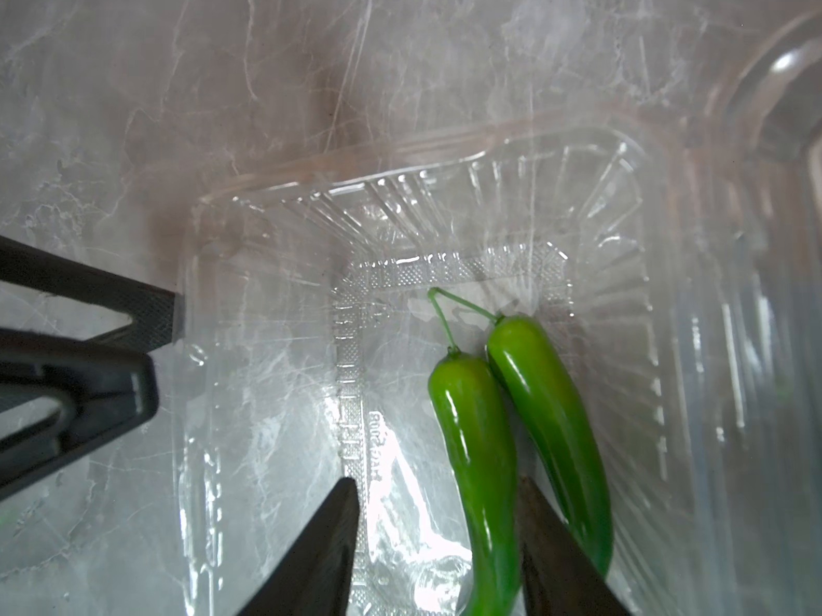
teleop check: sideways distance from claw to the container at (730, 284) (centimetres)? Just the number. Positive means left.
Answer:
-9.9
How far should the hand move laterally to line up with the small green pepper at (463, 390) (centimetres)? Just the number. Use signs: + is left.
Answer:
-0.8
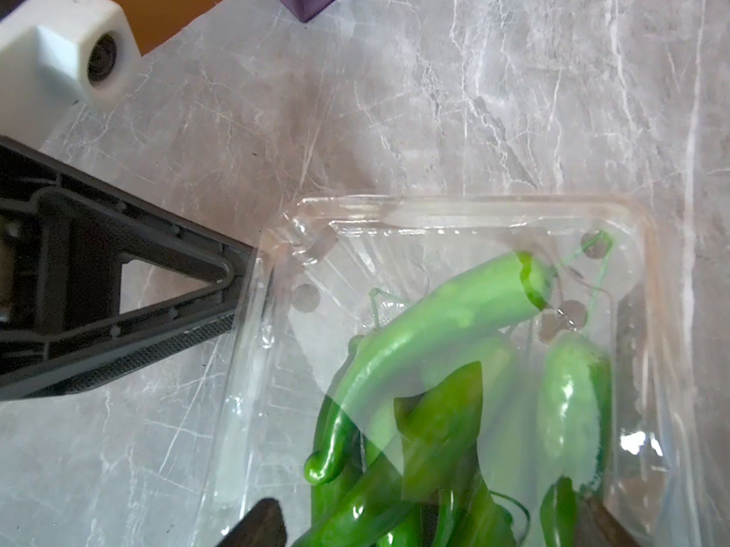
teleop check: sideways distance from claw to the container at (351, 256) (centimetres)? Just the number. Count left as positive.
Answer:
4.0
